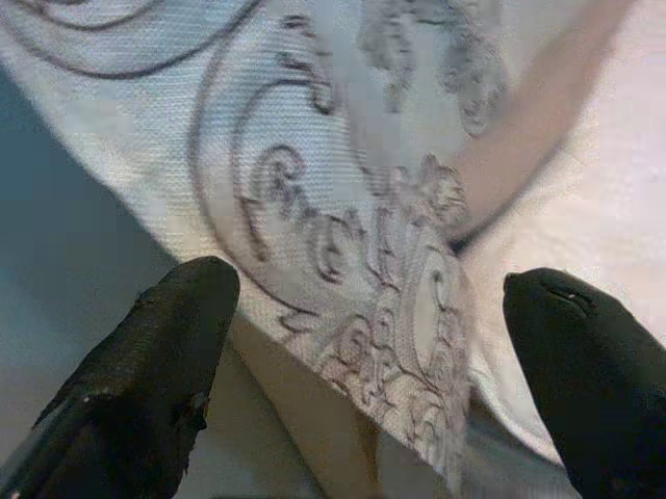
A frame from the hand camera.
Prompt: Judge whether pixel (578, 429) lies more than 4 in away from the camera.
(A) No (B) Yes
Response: (A)

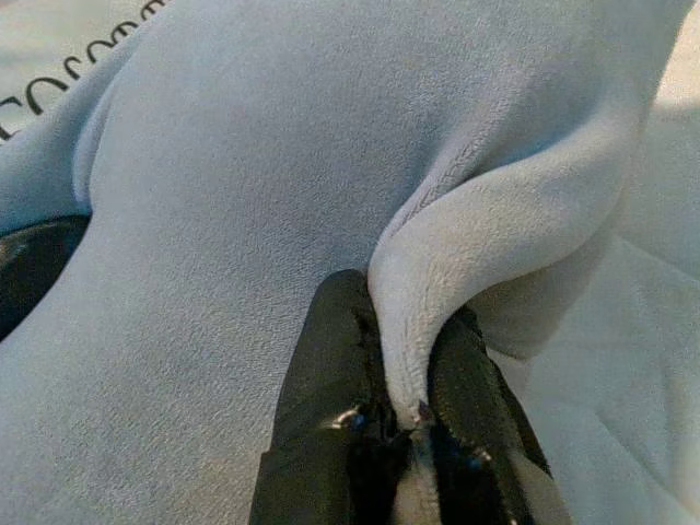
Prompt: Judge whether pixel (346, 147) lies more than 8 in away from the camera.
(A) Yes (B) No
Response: (B)

